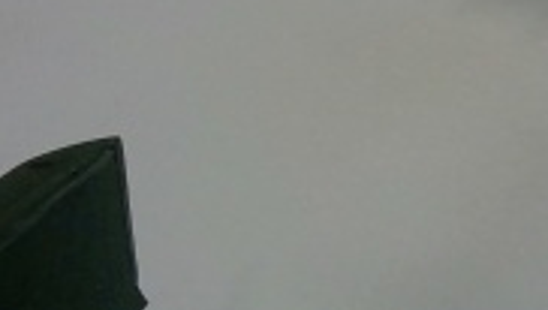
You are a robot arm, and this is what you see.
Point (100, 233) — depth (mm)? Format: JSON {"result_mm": 90}
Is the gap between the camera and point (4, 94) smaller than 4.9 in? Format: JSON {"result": false}
